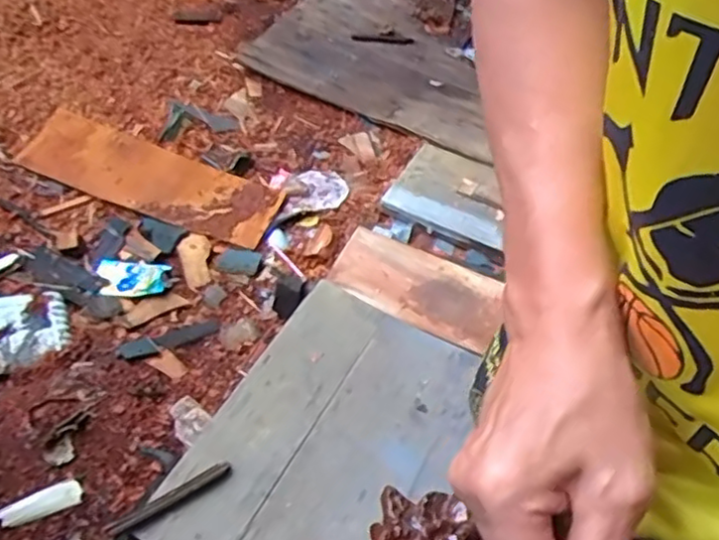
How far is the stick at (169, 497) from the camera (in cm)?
106.2
